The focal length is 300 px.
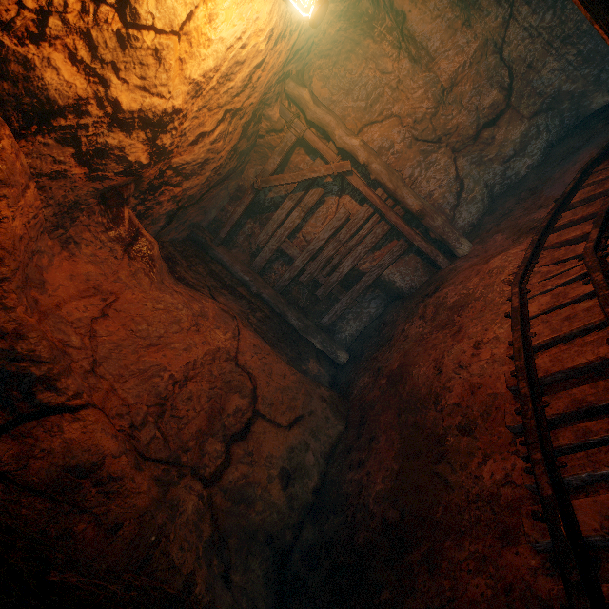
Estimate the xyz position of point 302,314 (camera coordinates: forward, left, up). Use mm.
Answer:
(7102, 55, -233)

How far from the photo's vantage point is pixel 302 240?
22.5 feet

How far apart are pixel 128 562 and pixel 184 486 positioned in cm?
106

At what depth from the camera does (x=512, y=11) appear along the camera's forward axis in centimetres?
521

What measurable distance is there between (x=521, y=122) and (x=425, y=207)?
2.50 meters

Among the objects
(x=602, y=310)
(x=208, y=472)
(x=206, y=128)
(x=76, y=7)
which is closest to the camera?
(x=76, y=7)

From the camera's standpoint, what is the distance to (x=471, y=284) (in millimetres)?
4488

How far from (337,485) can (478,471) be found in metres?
1.98

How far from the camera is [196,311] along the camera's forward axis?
4.80m

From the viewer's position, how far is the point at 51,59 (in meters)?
2.29

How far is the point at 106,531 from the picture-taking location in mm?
2422

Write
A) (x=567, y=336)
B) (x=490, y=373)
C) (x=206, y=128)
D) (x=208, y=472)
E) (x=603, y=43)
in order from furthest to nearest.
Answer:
(x=603, y=43) > (x=206, y=128) > (x=208, y=472) > (x=490, y=373) > (x=567, y=336)

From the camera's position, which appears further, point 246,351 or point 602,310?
point 246,351

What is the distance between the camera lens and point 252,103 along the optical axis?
4973mm

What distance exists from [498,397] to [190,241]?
6335 mm

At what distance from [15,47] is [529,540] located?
4.56 m

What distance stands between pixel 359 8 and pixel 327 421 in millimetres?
6480

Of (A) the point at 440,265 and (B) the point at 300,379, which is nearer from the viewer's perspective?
(B) the point at 300,379

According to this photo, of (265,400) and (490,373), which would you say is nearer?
(490,373)

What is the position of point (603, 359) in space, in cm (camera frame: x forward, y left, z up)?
(223, -219, -40)

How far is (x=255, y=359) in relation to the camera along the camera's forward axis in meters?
5.03

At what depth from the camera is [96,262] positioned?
157 inches

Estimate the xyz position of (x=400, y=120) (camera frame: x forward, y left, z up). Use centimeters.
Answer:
(591, -186, 358)
